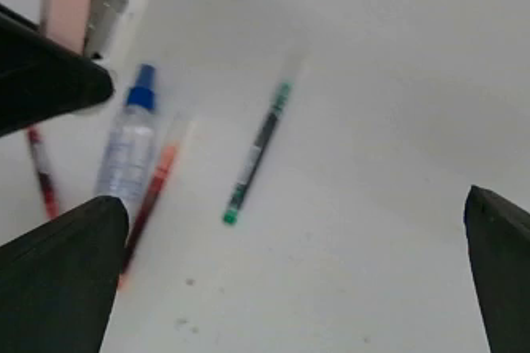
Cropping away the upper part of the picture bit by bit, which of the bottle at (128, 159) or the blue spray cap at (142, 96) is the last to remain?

the bottle

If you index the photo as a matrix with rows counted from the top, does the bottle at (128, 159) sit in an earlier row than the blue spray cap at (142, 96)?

no

